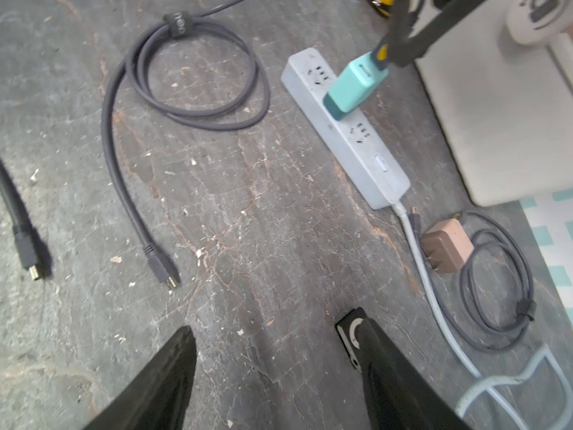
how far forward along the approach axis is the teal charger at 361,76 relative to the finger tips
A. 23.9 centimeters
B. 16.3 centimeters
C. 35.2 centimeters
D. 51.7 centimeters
B
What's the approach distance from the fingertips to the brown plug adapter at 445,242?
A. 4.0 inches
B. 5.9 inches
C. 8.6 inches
B
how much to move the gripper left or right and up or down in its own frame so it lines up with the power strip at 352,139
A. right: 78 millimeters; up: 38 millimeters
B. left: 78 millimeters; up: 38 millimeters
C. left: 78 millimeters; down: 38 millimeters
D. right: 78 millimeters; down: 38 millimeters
A
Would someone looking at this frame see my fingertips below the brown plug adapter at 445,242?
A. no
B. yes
B
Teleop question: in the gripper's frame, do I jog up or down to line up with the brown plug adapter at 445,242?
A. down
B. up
A
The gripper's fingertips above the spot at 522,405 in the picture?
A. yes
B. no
A
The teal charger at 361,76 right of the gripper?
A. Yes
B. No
A
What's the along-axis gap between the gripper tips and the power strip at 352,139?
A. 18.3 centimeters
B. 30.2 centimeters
A
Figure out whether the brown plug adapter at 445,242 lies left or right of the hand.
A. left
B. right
B
